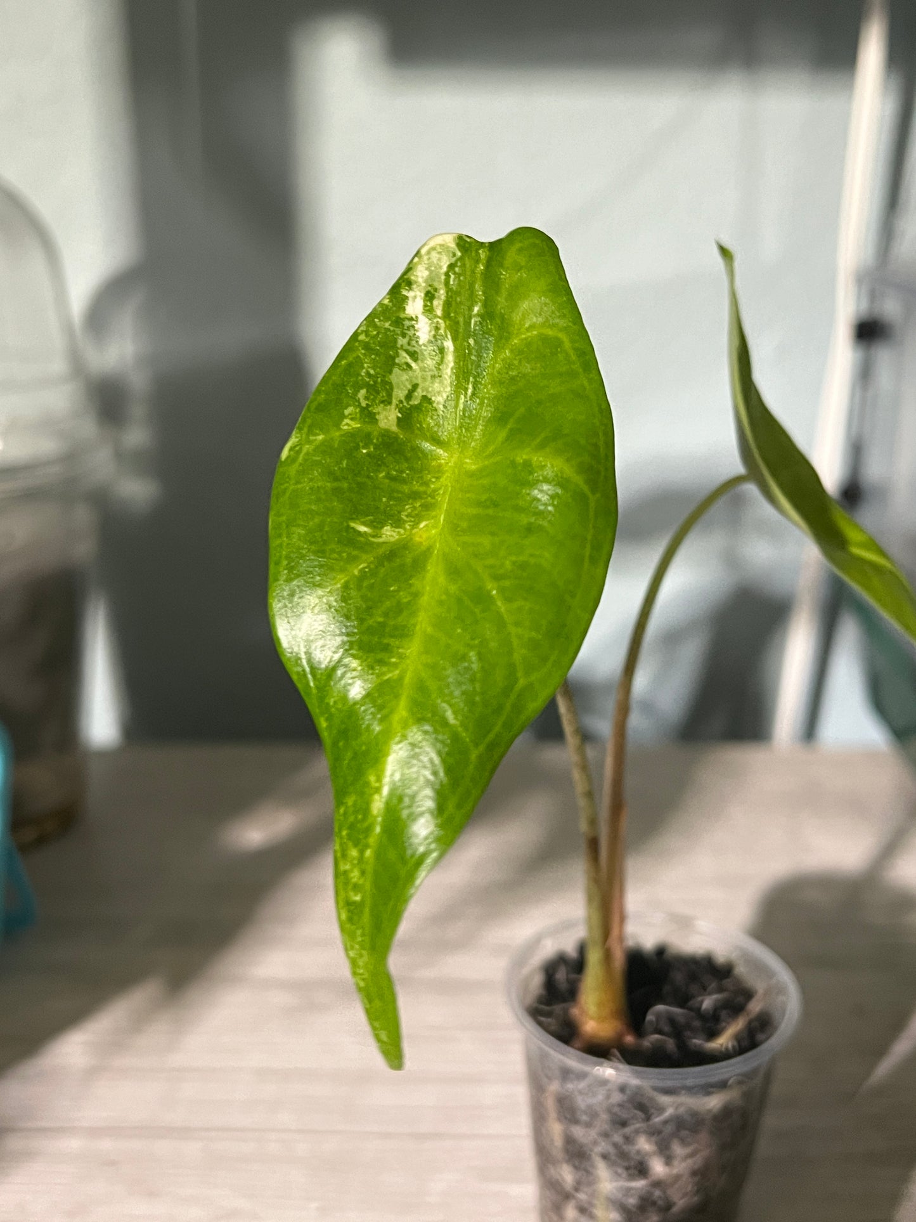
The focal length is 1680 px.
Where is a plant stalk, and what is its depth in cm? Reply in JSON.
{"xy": [620, 758], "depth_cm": 37.4}
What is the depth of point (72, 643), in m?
0.556
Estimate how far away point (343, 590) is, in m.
0.315
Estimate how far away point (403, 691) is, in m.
0.303
